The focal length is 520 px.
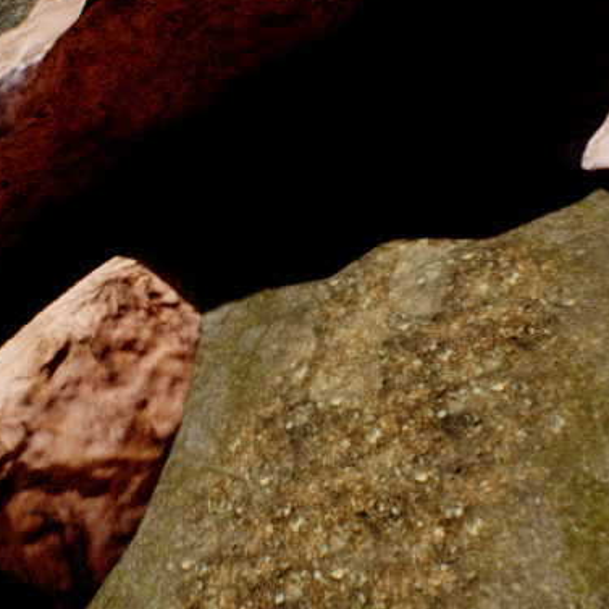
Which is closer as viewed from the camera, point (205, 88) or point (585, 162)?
point (585, 162)

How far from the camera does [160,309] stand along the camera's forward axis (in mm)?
13888

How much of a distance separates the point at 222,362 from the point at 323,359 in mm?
2699

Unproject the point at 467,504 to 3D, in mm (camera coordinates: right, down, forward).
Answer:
(2563, 3163, 9578)

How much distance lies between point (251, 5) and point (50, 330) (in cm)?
1206

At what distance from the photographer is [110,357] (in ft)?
42.2

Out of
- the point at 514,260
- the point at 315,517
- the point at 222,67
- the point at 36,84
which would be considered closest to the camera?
the point at 315,517

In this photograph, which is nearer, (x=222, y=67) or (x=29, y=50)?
(x=29, y=50)

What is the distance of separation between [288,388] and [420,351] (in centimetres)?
296

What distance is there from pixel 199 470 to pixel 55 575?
135 inches

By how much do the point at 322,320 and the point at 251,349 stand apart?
1.91 metres

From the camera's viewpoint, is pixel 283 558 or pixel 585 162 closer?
pixel 283 558

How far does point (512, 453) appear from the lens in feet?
31.9

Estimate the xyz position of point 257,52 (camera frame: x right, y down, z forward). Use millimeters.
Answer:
(-1769, -9527, 18233)

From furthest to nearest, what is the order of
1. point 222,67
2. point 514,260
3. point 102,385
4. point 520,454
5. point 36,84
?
1. point 222,67
2. point 36,84
3. point 102,385
4. point 514,260
5. point 520,454

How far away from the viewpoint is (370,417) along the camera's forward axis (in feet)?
35.9

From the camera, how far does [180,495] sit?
11675 mm

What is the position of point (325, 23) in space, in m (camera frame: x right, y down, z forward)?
(0.77, -10.36, 17.93)

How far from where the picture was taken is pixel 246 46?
17.8 metres

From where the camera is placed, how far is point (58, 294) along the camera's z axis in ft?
56.8

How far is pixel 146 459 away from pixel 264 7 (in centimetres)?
1424

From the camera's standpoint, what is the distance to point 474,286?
1155cm

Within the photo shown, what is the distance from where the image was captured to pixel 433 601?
29.7 feet
